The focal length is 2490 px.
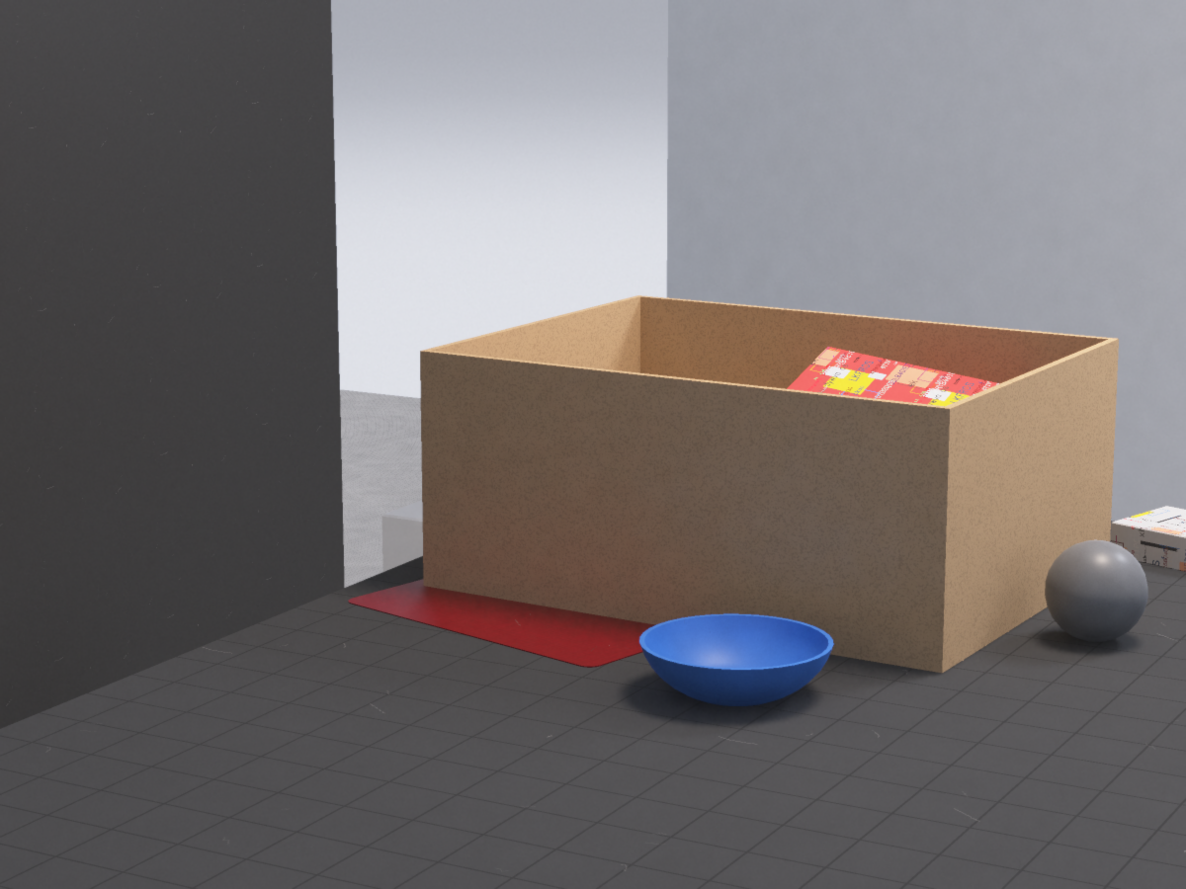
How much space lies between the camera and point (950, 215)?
5.982m

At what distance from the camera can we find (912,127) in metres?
6.071

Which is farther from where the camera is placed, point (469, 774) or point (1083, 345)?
point (1083, 345)

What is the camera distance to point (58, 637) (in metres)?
2.001

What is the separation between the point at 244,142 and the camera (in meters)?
2.151

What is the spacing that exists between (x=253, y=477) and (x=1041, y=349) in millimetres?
752

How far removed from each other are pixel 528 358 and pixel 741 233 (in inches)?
195.61

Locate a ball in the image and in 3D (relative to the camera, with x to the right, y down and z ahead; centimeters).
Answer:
(1096,591), at (32.4, 9.5, 160.2)

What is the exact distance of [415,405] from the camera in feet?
23.787

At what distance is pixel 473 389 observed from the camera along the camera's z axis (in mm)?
1718

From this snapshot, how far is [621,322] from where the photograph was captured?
6.423 feet

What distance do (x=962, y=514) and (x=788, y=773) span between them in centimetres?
25.9

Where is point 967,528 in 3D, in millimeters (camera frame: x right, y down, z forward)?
(237, 54, 1577)

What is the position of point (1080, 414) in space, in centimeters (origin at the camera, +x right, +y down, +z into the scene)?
(34.0, -2.1, 173.1)

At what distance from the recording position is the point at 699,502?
163.9 cm

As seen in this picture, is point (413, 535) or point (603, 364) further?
point (413, 535)

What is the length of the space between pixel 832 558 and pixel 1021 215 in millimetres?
4288

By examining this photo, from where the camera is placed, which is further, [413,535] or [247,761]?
[413,535]
